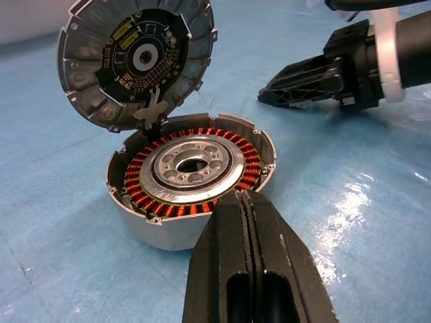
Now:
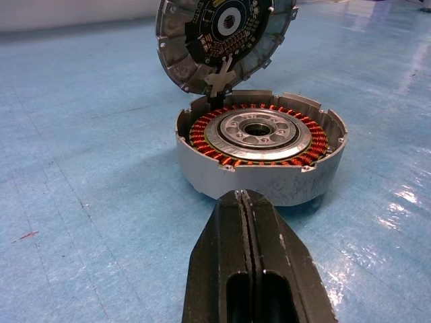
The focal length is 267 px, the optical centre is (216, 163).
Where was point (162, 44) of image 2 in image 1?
[73, 99]
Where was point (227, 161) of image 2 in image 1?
[158, 210]
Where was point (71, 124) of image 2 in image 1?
[11, 172]
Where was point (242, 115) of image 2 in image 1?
[177, 147]
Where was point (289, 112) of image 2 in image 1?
[226, 135]
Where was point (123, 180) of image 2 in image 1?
[67, 232]
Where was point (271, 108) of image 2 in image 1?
[208, 133]
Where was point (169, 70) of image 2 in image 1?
[91, 118]
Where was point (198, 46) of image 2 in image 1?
[117, 87]
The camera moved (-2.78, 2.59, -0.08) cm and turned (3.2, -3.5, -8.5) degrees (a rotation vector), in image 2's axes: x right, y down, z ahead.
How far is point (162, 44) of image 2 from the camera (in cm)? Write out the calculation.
Same point in image 1: (73, 99)
Lens distortion: small
Without the rotation = (73, 99) rotated by (-3.2, 3.5, 8.5) degrees = (104, 98)
Parallax in x = 104 - 162 = -58 px
Pixels from centre = 104 - 216 = -112 px
Depth = (focal length * move right - pixels from centre * move ahead) / parallax = (267 * (-2.78) - (-112) * (-0.08)) / (-58) = (-742.26 - 8.96) / (-58) = -751.22 / (-58) = 13.0 cm
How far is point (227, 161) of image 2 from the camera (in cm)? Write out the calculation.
Same point in image 1: (158, 210)
Lens distortion: small
Without the rotation = (158, 210) rotated by (-3.2, 3.5, 8.5) degrees = (167, 217)
Parallax in x = 167 - 227 = -60 px
Pixels from centre = 167 - 216 = -49 px
Depth = (focal length * move right - pixels from centre * move ahead) / parallax = (267 * (-2.78) - (-49) * (-0.08)) / (-60) = (-742.26 - 3.92) / (-60) = -746.18 / (-60) = 12.4 cm
